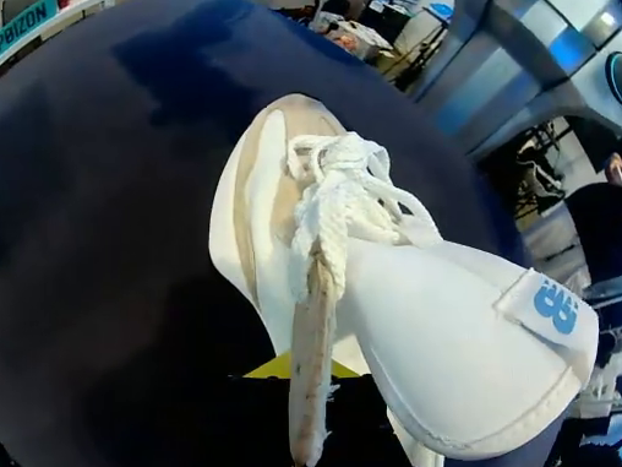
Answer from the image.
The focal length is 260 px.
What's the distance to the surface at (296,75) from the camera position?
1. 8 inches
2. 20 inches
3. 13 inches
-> 3. 13 inches
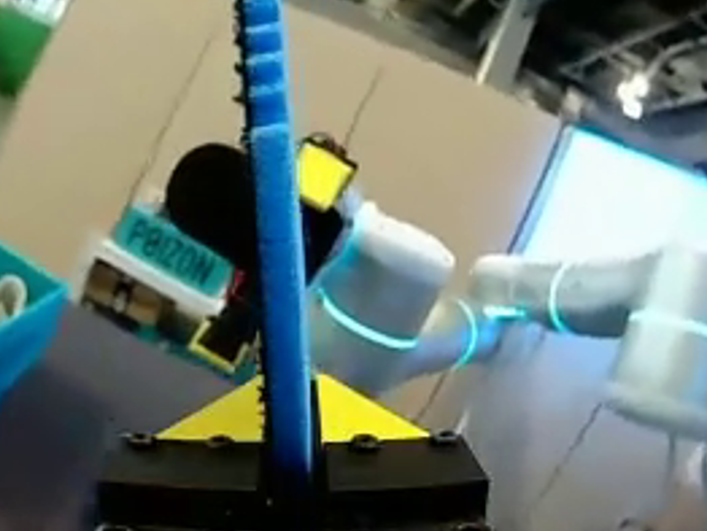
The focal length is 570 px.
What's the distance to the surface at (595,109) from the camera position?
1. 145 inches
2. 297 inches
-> 2. 297 inches
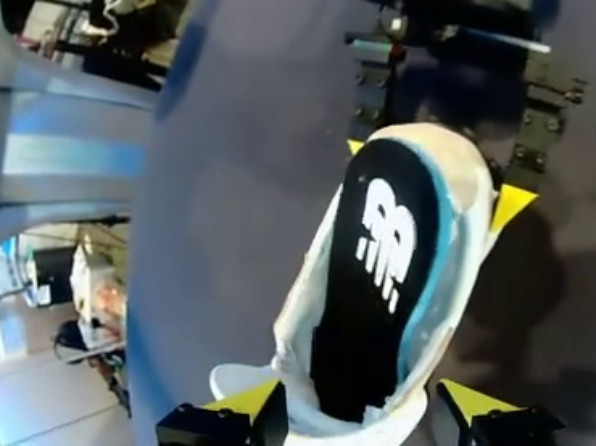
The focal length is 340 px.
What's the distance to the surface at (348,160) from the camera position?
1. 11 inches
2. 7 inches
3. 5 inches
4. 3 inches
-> 1. 11 inches
